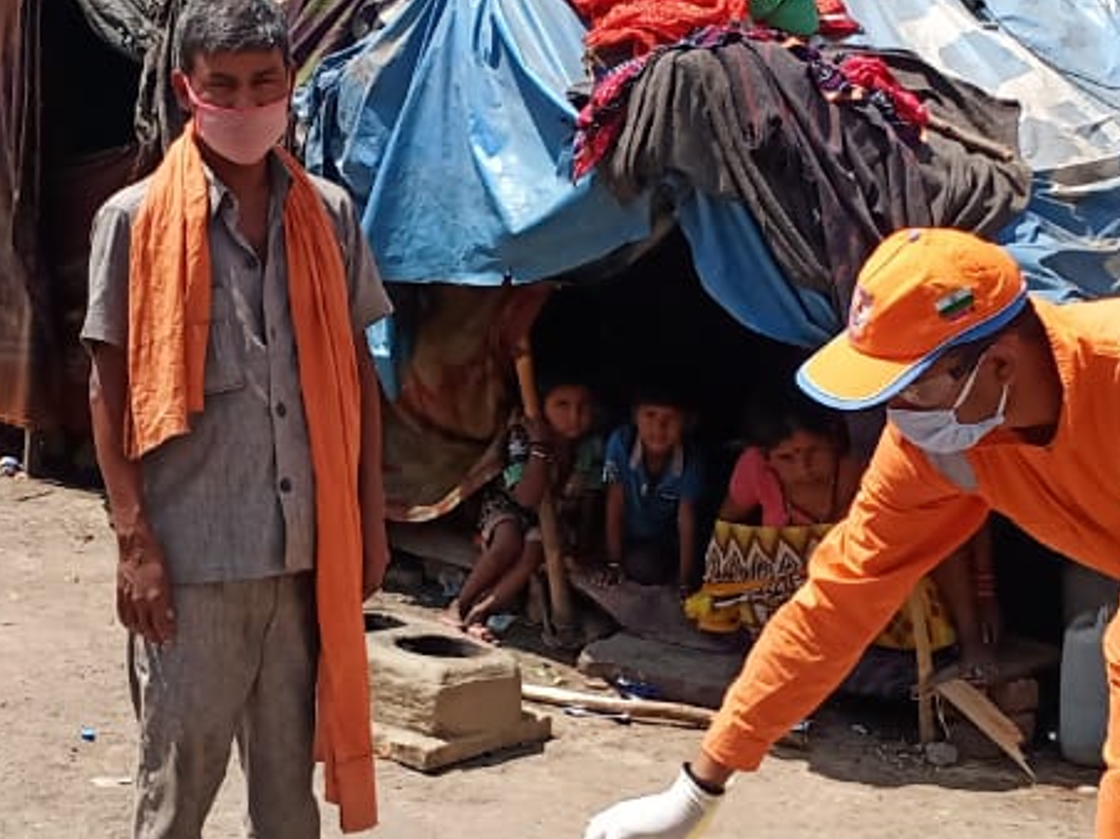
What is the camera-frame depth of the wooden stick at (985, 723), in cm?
642.2
